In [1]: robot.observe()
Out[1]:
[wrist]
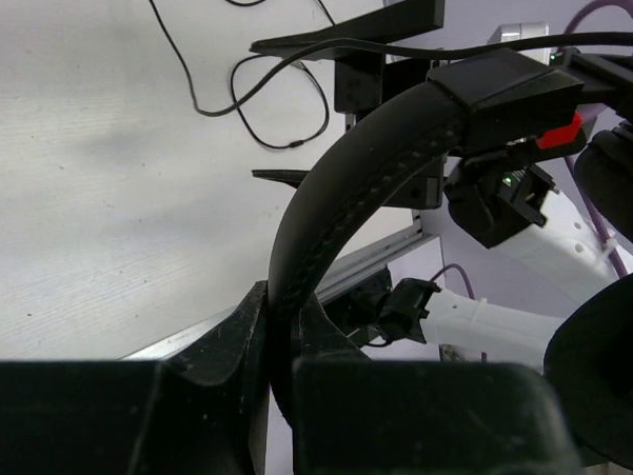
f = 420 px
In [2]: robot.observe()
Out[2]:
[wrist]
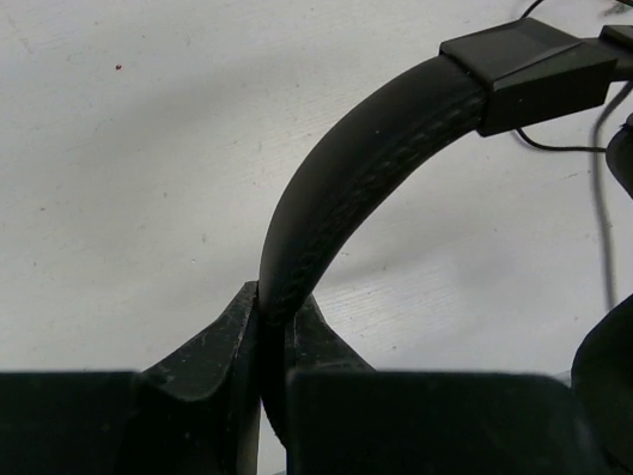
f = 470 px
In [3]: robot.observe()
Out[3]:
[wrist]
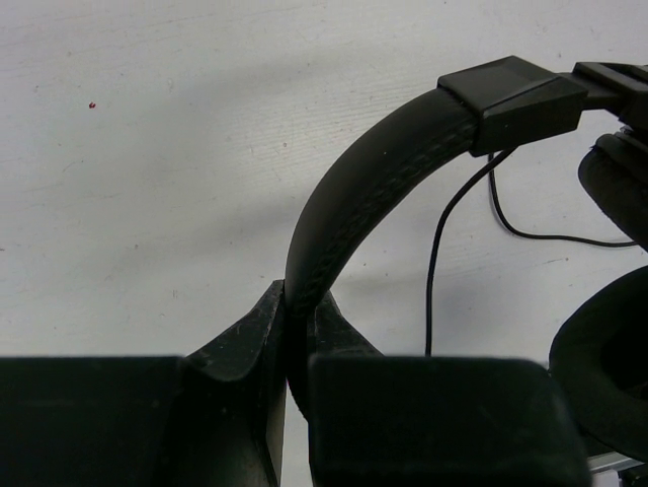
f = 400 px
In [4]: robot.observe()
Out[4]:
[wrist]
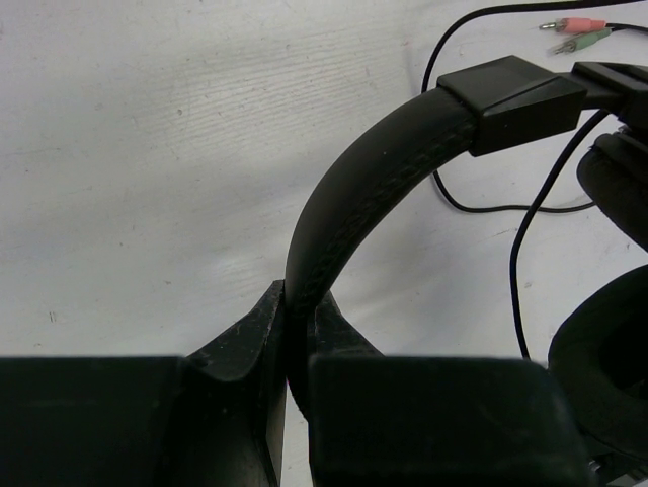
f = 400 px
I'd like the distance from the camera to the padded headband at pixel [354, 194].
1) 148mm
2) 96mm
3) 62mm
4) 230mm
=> 2
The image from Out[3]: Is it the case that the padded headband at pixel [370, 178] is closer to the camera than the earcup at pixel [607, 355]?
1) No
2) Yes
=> 2
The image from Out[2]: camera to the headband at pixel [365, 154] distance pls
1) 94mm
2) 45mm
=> 1
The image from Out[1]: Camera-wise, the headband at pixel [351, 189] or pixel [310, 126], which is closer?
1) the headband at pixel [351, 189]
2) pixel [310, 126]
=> 1
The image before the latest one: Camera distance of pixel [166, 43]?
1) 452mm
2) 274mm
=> 2
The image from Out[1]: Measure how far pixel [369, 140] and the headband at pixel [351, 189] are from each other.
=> 12mm
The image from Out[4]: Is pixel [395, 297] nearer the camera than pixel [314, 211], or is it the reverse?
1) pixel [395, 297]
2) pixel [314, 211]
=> 2
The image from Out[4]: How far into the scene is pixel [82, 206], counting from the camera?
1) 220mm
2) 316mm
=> 1
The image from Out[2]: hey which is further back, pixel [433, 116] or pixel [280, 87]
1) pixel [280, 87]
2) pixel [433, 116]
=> 1
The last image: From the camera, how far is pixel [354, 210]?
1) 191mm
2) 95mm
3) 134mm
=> 2
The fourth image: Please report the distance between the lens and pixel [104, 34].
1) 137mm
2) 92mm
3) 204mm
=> 3
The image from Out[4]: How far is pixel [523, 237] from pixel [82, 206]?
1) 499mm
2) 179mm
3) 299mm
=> 3
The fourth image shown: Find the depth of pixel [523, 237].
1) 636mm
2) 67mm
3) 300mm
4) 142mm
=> 3
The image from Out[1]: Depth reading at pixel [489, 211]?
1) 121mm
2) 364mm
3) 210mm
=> 2
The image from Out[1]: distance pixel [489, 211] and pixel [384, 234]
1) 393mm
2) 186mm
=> 1
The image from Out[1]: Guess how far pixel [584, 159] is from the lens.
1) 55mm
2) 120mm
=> 2
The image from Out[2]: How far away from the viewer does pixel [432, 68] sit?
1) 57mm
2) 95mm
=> 2
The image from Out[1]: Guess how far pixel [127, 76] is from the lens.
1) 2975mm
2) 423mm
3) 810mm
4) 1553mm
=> 2
